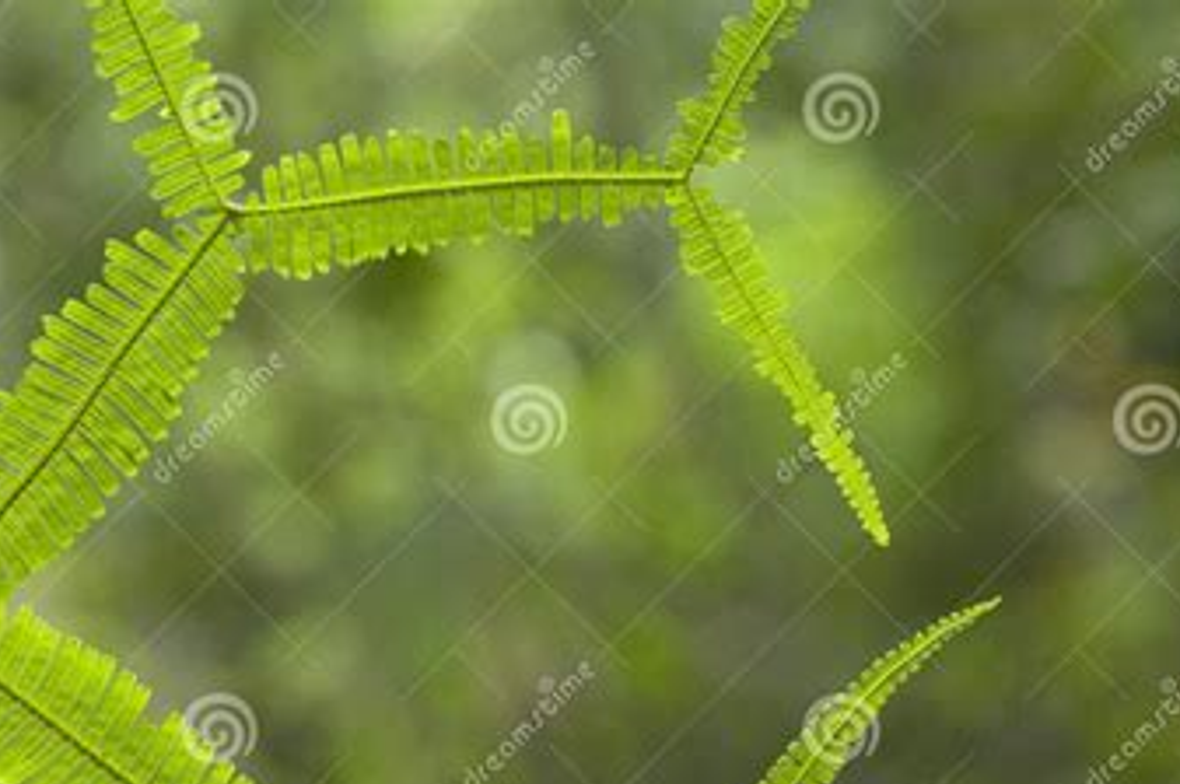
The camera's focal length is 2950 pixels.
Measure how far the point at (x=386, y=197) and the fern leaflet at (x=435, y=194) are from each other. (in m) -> approx 0.010 m
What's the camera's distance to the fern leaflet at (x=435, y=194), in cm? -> The depth is 56.8 cm.
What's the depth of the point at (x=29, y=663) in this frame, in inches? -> Maybe 21.4 in.
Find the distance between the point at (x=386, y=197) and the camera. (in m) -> Around 0.563 m.
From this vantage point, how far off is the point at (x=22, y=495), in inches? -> Close to 21.5 in.
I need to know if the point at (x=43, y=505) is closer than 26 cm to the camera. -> No.
